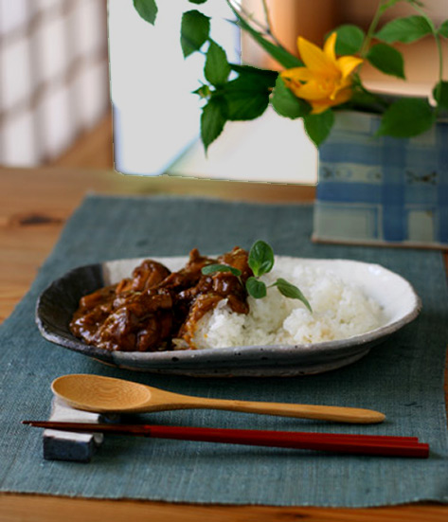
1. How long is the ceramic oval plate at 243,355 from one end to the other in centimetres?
Around 22.6cm, longest side.
